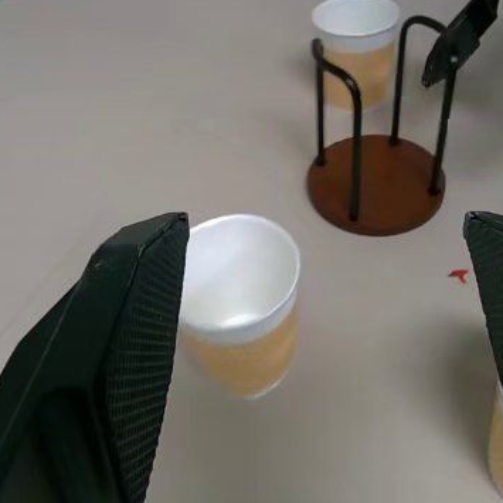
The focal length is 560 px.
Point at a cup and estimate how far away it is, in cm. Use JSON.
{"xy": [242, 264], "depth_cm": 31.7}
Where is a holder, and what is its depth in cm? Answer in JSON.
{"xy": [403, 187], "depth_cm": 42.0}
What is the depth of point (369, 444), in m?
0.297
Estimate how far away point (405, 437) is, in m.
0.298
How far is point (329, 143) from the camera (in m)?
0.472
